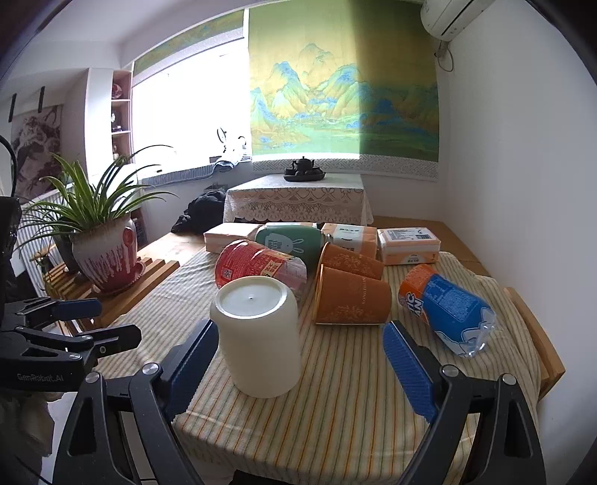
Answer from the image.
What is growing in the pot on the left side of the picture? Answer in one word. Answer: Plant
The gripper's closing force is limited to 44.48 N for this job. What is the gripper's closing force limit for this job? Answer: The closing force limit is 44.48 N.
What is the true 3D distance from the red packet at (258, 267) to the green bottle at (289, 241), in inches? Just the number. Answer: 4.2
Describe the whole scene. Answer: A robot's black and blue grippers reach over a table with a striped cloth in a bright room. Bottles, cups and small boxes are grouped on the table, some of them lying on their sides. Behind them are a potted plant, a window, a blind with a mountain landscape and a smaller table with a lace-like cover.
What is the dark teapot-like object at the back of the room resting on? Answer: A small table with a patterned cloth
